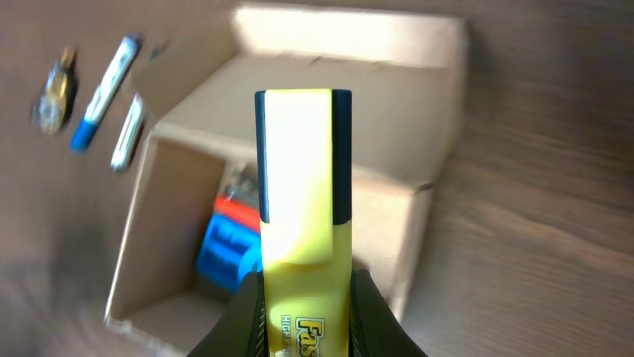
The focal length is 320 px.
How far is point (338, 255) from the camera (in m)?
0.076
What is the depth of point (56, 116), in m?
0.371
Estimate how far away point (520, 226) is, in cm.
25.1
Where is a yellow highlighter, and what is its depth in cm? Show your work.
Location: (302, 115)
Edge pixels: (261, 223), (350, 223)
Apparent size = 350 − 261 = 89 px
Physical size ≈ 2.1 cm
Distance = focal length × physical size / apparent size = 320 × 2.1 / 89 = 7.6 cm
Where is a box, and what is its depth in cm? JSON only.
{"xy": [386, 55], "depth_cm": 26.8}
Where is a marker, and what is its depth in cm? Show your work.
Location: (131, 44)
Edge pixels: (75, 151), (135, 34)
Apparent size = √((135 − 75)² + (151 − 34)²) = 131 px
Physical size ≈ 14.9 cm
Distance = focal length × physical size / apparent size = 320 × 14.9 / 131 = 36.4 cm
